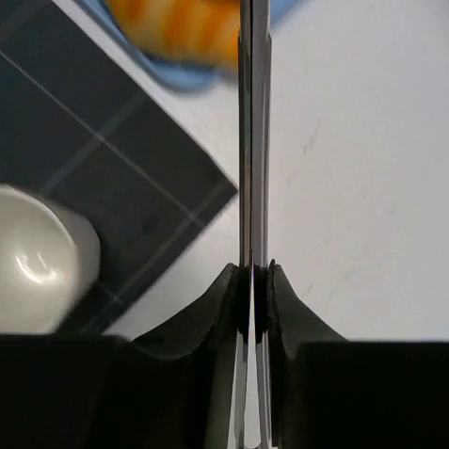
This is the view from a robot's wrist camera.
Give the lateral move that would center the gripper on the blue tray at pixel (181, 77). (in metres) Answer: 0.068 m left
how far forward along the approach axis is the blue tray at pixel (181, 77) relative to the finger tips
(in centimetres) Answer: 20.3 cm
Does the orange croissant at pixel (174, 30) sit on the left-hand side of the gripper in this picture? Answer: yes
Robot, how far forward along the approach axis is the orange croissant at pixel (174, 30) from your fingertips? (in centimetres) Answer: 19.4 cm
